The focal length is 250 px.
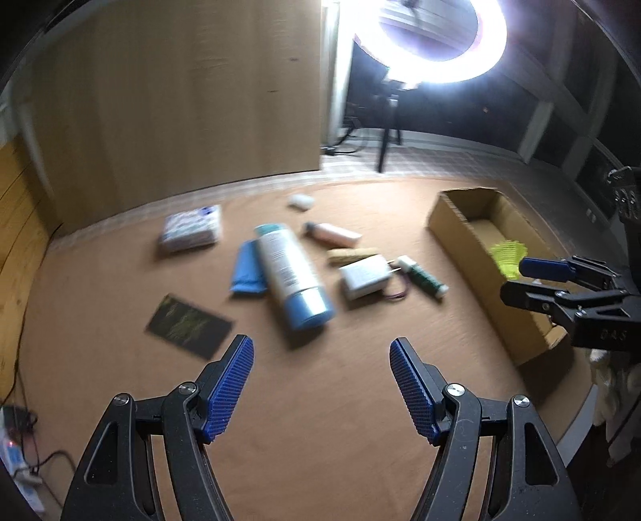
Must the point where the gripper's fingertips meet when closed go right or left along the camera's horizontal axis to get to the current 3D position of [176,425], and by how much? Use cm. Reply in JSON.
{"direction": "left", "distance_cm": 4.1}

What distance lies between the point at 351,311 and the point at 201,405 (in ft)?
0.667

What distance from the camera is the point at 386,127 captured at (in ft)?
1.315

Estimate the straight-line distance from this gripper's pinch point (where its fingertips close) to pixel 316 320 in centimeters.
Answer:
9.5

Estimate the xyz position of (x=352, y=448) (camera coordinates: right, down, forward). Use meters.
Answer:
(0.029, 0.155, 0.170)

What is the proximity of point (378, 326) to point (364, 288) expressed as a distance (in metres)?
0.042

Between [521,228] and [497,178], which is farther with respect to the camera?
[497,178]

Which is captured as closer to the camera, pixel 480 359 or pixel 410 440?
pixel 410 440

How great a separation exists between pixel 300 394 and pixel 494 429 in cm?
17.4

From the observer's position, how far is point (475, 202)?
0.345 m

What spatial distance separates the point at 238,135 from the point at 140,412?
0.379 m

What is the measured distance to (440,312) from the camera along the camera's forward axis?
25.9cm

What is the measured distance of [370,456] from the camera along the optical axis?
0.540 ft

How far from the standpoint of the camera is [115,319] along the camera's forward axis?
8.54 inches

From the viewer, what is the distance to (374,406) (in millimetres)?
195

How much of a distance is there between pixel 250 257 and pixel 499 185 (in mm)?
616

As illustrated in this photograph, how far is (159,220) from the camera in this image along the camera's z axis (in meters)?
0.321

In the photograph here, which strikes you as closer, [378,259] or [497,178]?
[378,259]

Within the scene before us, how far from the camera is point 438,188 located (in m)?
0.423

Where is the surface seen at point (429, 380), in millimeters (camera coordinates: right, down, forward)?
(39, 40, 75)

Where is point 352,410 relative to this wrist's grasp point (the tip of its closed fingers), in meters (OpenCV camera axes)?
(0.030, 0.092, 0.061)

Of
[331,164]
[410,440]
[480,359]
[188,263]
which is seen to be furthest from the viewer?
[331,164]

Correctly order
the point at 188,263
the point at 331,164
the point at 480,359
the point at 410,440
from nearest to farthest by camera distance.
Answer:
the point at 410,440 < the point at 480,359 < the point at 188,263 < the point at 331,164

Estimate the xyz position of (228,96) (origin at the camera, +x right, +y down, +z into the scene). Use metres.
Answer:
(-0.129, -0.244, 0.268)

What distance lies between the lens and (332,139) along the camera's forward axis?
0.480 metres

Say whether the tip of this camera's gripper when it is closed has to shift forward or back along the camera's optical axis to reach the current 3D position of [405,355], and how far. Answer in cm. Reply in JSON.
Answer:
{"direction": "back", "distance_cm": 3.8}

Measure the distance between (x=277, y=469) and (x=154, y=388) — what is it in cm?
14.0
